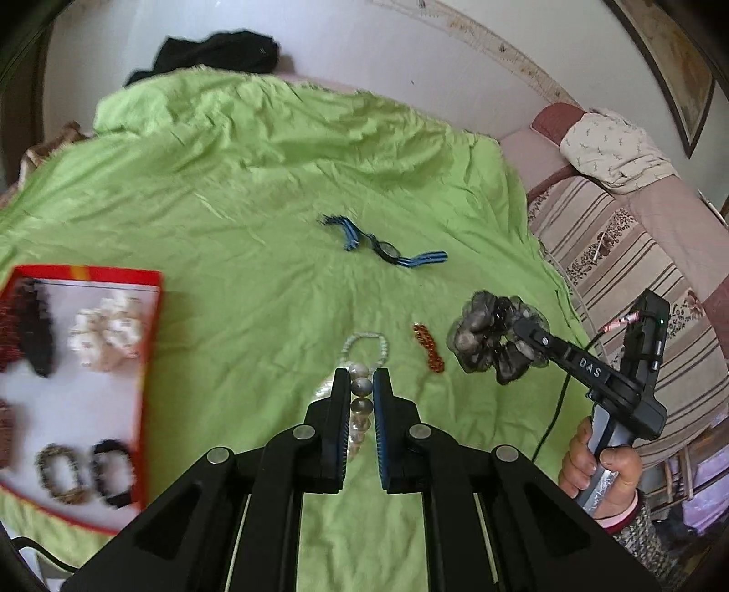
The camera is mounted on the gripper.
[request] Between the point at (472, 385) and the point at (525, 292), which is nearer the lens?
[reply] Out of the point at (525, 292) and the point at (472, 385), closest to the camera is the point at (472, 385).
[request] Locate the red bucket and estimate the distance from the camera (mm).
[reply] I can't answer that: there isn't a red bucket in the photo.
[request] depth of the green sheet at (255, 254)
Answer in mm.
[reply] The estimated depth of the green sheet at (255, 254) from the camera is 344mm.
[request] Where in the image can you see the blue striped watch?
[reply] (384, 249)
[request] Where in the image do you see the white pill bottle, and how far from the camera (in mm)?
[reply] I can't tell, because I don't see any white pill bottle.
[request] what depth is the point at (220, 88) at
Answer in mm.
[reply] In camera coordinates, the point at (220, 88) has a depth of 407mm.
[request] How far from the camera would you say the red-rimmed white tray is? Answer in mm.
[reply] The z-distance from the camera to the red-rimmed white tray is 211mm.
